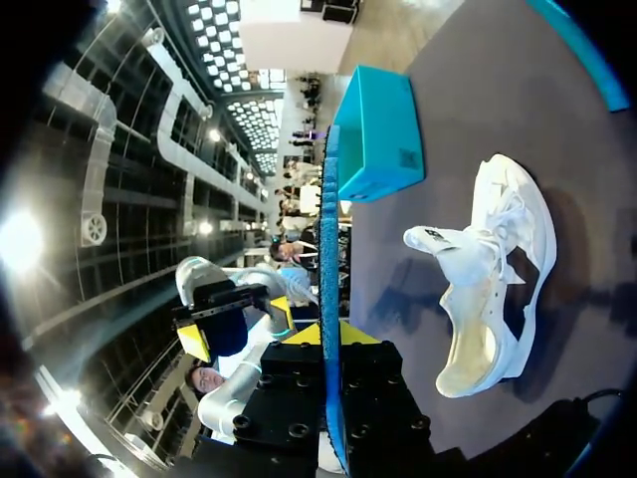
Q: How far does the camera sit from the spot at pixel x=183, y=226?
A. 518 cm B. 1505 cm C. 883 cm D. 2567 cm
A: A
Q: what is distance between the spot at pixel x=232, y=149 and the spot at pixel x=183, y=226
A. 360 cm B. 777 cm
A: A
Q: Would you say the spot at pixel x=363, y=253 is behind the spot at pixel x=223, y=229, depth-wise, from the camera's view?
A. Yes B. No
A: B
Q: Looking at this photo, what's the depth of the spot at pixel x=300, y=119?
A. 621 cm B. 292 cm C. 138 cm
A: A
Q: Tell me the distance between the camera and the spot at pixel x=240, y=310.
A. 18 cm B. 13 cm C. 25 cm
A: C
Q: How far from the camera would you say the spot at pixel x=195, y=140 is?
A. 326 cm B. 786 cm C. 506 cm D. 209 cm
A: C
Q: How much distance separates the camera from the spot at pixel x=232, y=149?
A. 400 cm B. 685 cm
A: B
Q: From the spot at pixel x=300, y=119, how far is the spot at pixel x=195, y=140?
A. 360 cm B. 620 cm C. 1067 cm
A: A
